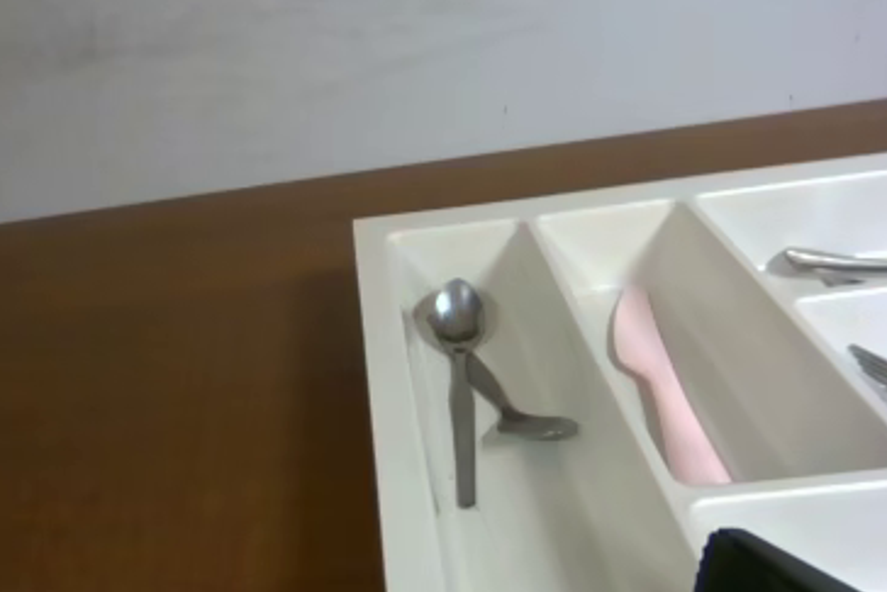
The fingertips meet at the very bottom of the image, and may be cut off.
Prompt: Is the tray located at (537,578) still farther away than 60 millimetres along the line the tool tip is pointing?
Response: Yes.

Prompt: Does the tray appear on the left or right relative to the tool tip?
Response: right

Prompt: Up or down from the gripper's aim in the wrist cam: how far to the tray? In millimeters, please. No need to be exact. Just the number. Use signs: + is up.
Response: -150

